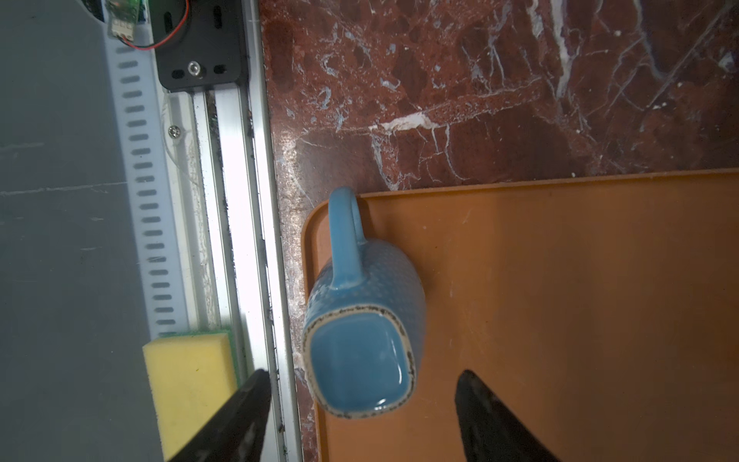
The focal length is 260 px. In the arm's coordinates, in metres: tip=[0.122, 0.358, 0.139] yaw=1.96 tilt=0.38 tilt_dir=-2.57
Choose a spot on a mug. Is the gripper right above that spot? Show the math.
Mug: at (365, 318)
Going straight down, the gripper lands at: (360, 347)
Error right in the picture ~ 0.002 m
Error up in the picture ~ 0.012 m
Picture right, in the arm's axes = (cos(yaw), sin(yaw)) = (cos(1.96), sin(1.96)) = (-0.379, 0.925)
Picture up, in the arm's axes = (-sin(yaw), cos(yaw)) = (-0.925, -0.379)
Move = error right * picture right + error up * picture up = 0.002 * (-0.379, 0.925) + 0.012 * (-0.925, -0.379) = (-0.012, -0.003) m
Goal = tip + move = (0.122, 0.358) + (-0.012, -0.003) = (0.110, 0.355) m
Distance to move = sqrt((-0.012)**2 + (-0.003)**2) = 0.012 m
Lined up (within 0.02 m)? 0.012 < 0.02, so yes
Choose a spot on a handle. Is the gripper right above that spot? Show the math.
Handle: at (345, 220)
Going straight down, the gripper lands at: (360, 347)
Error right in the picture ~ -0.010 m
Error up in the picture ~ 0.052 m
Picture right, in the arm's axes = (cos(yaw), sin(yaw)) = (cos(1.96), sin(1.96)) = (-0.379, 0.925)
Picture up, in the arm's axes = (-sin(yaw), cos(yaw)) = (-0.925, -0.379)
Move = error right * picture right + error up * picture up = -0.010 * (-0.379, 0.925) + 0.052 * (-0.925, -0.379) = (-0.044, -0.029) m
Goal = tip + move = (0.122, 0.358) + (-0.044, -0.029) = (0.078, 0.329) m
Distance to move = sqrt((-0.044)**2 + (-0.029)**2) = 0.053 m
Lined up (within 0.02 m)? 0.053 >= 0.02, so no
